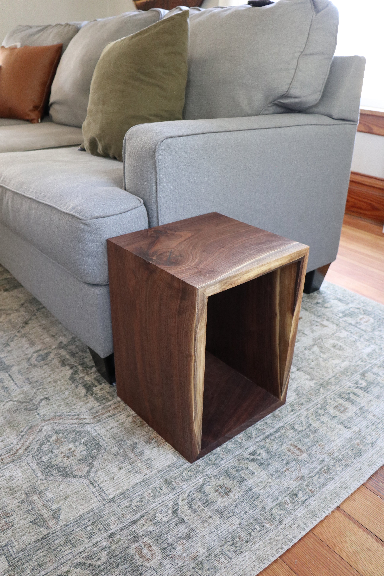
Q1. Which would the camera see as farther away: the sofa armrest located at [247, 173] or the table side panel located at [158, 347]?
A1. the sofa armrest

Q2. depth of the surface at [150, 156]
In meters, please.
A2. approx. 1.796 m

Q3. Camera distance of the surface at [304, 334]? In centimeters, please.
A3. approx. 229.3 cm

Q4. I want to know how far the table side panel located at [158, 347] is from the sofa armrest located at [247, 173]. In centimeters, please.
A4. approx. 71.0 cm

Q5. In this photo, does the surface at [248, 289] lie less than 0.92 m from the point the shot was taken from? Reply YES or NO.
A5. NO

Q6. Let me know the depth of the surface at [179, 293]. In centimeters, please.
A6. approx. 154.3 cm

